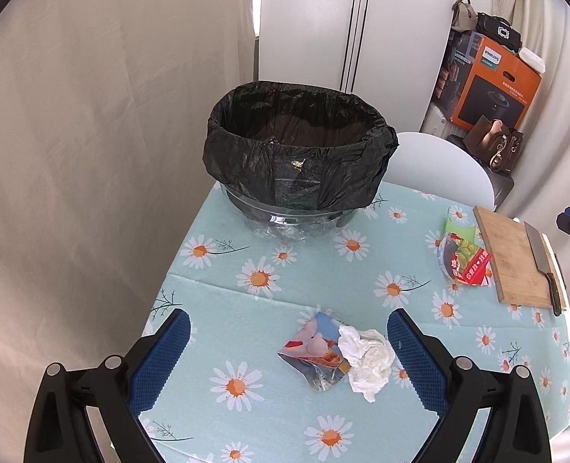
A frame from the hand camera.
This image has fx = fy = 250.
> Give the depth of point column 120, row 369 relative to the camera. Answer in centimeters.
about 5.8 centimeters
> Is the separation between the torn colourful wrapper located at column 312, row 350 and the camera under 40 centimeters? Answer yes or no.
yes
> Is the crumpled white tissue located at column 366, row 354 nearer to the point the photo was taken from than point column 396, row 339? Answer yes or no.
no
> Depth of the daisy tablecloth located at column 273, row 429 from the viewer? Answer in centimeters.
about 21.7 centimeters
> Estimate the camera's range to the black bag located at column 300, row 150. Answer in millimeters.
about 227 millimeters
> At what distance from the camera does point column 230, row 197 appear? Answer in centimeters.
about 36.4 centimeters
